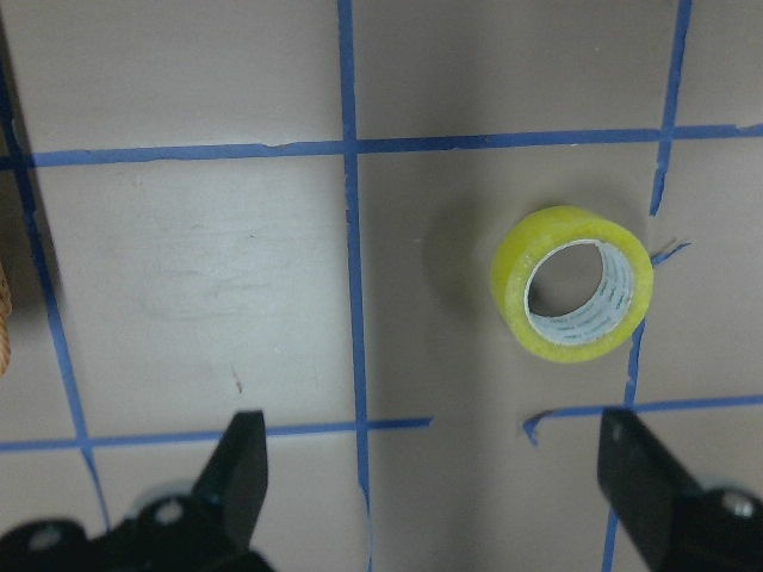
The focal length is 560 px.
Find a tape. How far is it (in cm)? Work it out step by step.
Pixel: (584, 334)
Edge pixels: (498, 252), (641, 320)
Size in the image = √((641 - 498)² + (320 - 252)²) = 158 px
True size ≈ 11.9 cm
Depth = focal length · true size / size in the image = 560 · 11.9 / 158 = 42.2 cm
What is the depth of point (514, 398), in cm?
48.9
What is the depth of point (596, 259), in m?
0.45
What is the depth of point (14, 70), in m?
0.38
